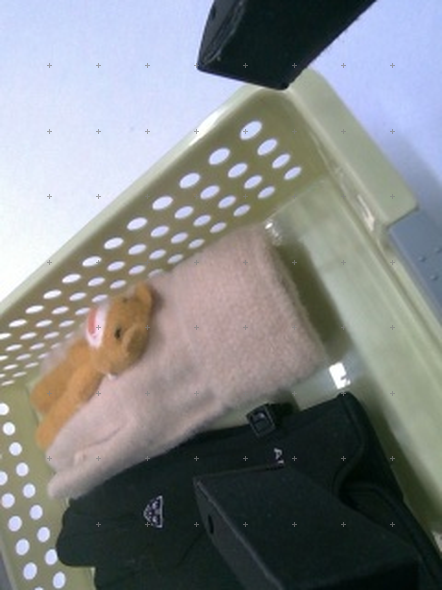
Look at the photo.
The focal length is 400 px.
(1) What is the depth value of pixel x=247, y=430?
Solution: 19.7 centimeters
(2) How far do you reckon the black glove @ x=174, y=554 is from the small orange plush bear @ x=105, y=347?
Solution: 10.5 centimeters
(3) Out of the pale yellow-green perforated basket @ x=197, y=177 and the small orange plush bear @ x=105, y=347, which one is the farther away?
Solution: the small orange plush bear
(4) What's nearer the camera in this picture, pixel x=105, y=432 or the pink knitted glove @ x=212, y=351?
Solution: the pink knitted glove @ x=212, y=351
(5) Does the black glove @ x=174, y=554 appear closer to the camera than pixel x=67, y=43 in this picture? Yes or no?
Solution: yes
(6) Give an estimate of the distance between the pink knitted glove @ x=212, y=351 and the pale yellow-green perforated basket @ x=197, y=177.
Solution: 7.4 centimeters
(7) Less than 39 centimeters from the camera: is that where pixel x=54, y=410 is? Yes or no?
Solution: yes
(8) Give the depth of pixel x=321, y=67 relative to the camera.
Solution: 20.5 centimeters
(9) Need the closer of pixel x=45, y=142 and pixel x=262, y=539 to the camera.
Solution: pixel x=262, y=539
